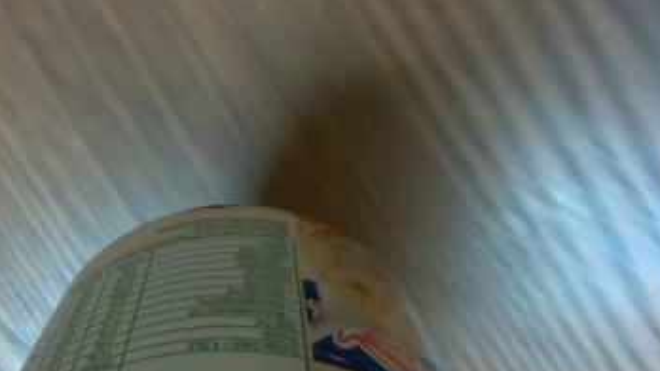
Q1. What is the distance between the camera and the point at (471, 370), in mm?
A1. 148

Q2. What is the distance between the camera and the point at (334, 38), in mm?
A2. 137

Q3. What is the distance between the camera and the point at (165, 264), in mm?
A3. 84

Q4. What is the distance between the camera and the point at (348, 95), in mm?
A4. 139

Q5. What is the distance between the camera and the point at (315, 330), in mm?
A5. 75

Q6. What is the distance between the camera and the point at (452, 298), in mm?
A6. 145

